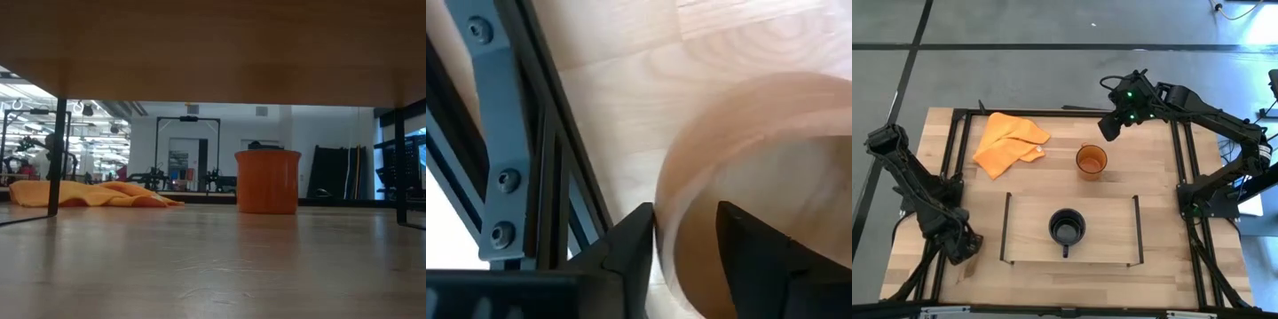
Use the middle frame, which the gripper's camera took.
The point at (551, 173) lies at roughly 11.7 cm from the camera.
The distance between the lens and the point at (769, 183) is 13.3 cm.
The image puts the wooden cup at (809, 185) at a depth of 12.9 cm.
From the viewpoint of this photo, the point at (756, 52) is 12.1 cm away.
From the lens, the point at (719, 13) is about 11.8 cm away.
